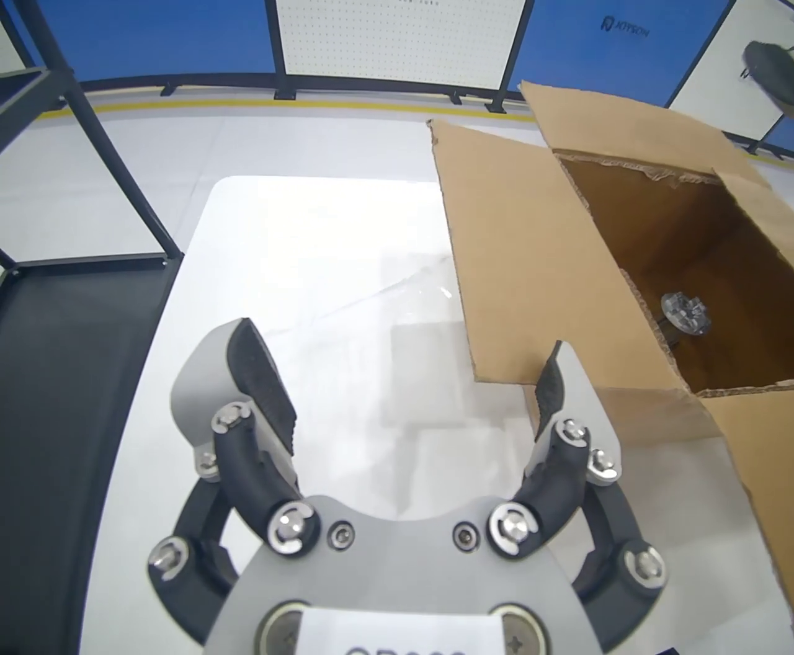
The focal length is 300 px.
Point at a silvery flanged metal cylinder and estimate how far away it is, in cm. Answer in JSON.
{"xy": [685, 314], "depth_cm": 31.0}
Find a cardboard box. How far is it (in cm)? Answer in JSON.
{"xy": [572, 239], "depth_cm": 18.8}
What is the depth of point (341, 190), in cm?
45.7
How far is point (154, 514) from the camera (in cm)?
21.9
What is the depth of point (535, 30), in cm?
175.6
